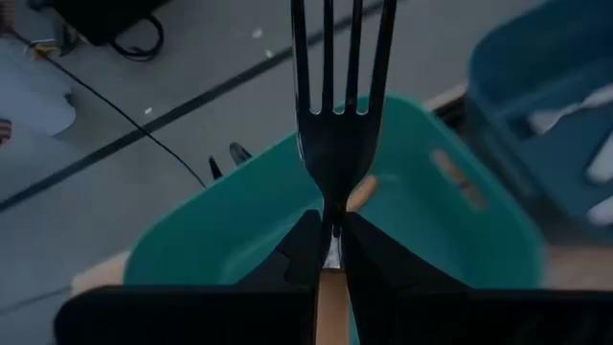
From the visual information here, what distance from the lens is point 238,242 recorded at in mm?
335

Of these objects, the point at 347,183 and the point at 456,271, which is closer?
the point at 347,183

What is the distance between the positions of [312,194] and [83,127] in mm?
1941

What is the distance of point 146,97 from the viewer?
171.2 centimetres

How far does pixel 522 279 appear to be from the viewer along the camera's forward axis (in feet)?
0.626

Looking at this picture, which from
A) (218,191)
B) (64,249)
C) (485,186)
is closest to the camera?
(485,186)

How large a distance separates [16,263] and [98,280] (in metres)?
1.756

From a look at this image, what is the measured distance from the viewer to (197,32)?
1789 mm

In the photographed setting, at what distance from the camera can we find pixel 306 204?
342 millimetres

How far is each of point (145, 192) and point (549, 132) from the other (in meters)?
1.581

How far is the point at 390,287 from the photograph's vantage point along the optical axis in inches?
2.40

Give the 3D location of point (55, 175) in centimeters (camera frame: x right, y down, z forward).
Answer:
(-139.3, 0.3, 168.5)

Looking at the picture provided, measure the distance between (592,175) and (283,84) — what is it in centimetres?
136.0

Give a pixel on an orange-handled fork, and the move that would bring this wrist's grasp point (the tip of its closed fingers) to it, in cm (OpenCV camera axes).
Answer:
(337, 153), offset (-0.1, -2.6, -0.8)

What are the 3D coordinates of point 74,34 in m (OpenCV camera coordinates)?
(-1.572, -0.948, 2.056)

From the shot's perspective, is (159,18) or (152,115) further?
(159,18)

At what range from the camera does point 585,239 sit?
0.273m

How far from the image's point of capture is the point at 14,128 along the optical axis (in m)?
1.892
